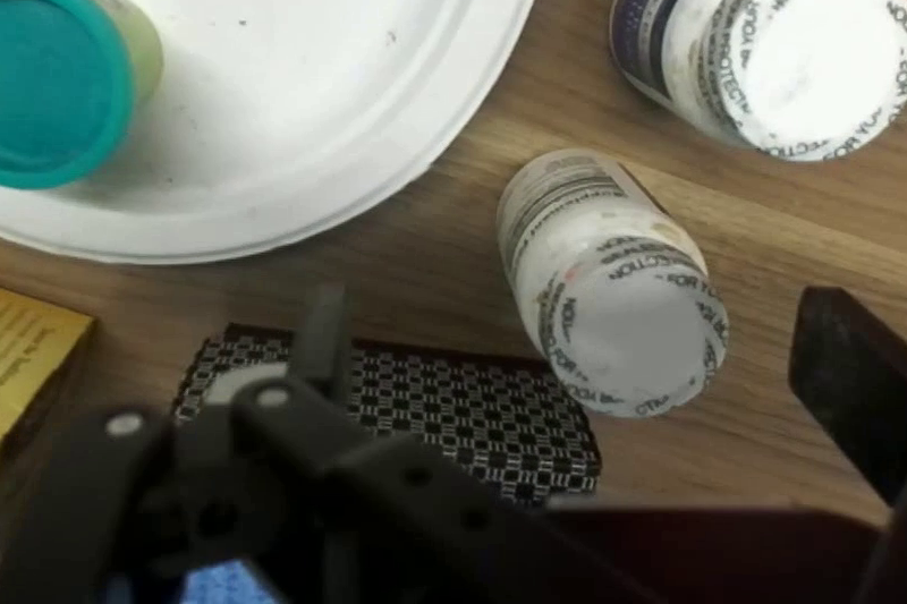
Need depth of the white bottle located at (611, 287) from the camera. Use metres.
Roughly 0.175 m

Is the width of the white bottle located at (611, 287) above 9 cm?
No

